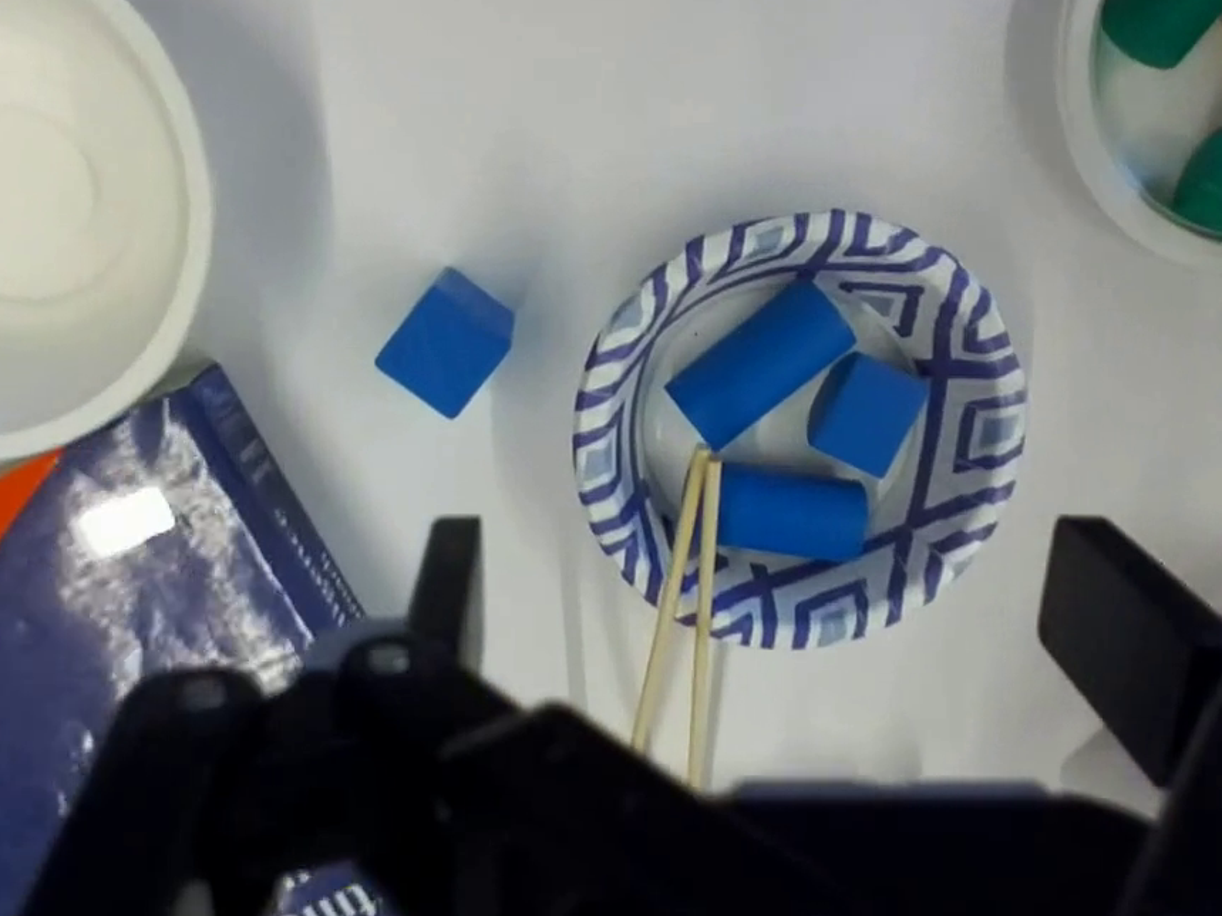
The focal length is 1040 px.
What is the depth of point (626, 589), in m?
0.389
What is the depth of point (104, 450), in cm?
32.4
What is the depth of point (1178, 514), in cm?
39.1
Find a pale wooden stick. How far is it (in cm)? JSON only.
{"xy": [699, 460], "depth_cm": 32.9}
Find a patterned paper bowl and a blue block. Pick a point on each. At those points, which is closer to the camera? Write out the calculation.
Patterned paper bowl: at (793, 602), depth ≈ 37.1 cm
Blue block: at (451, 339), depth ≈ 30.3 cm
Comparison: 30.3 < 37.1
Closer: blue block
